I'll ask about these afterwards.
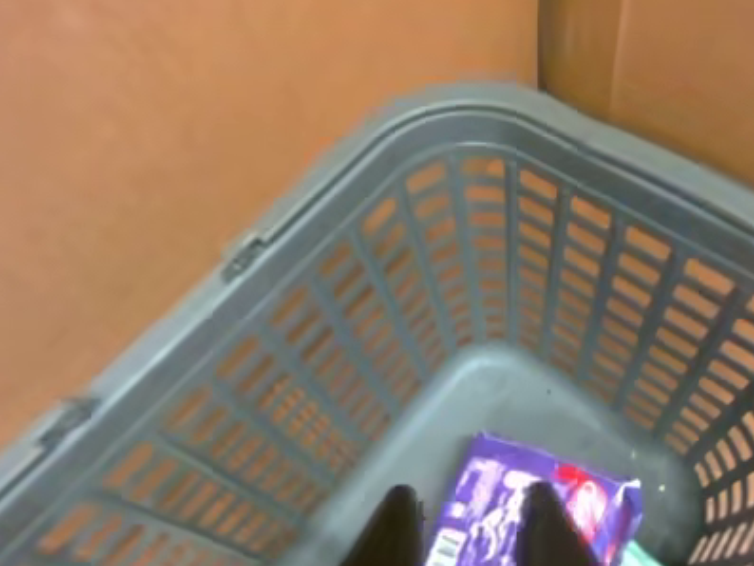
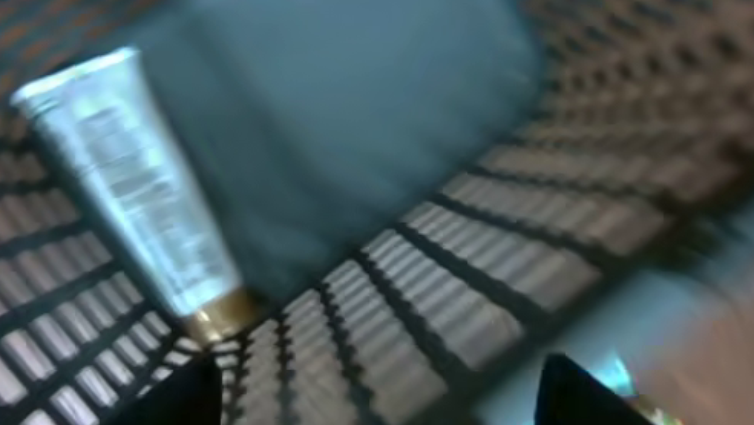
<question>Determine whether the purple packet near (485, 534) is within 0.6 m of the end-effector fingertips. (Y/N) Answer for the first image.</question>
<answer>Y</answer>
